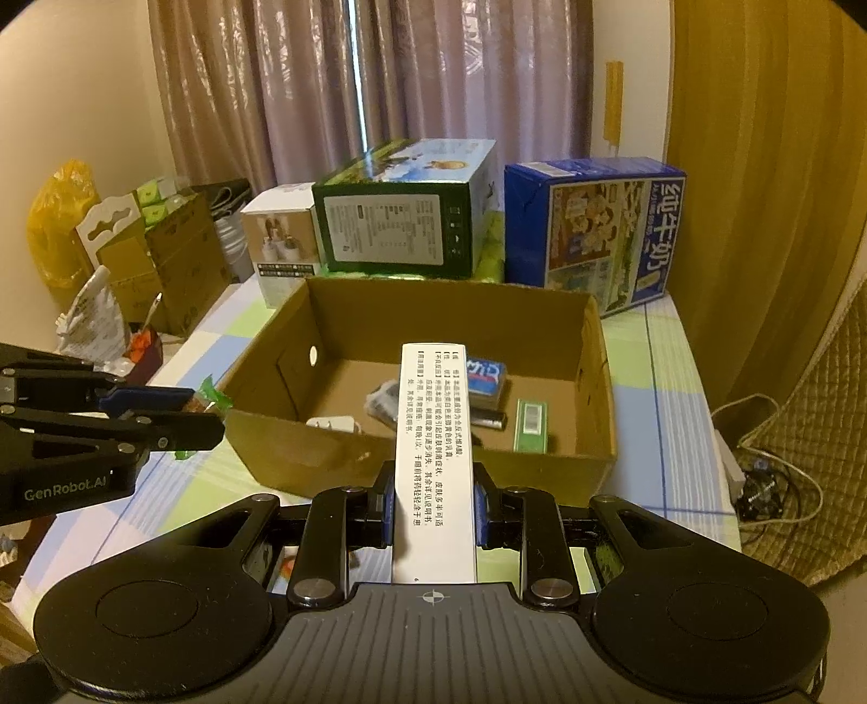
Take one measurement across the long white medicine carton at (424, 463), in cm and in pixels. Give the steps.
Real size ≈ 2.2 cm
Edges: (395, 463), (472, 463)
Size in the image = 472 − 395 = 77 px
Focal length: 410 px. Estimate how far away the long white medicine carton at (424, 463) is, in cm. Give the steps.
Distance from the camera = focal length × real size ÷ size in the image = 410 × 2.2 ÷ 77 = 11.7 cm
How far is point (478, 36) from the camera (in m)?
0.925
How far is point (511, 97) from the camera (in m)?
1.071
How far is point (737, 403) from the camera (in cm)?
73.1
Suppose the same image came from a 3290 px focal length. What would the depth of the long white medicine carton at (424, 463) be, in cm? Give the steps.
Distance from the camera = focal length × real size ÷ size in the image = 3290 × 2.2 ÷ 77 = 94.0 cm
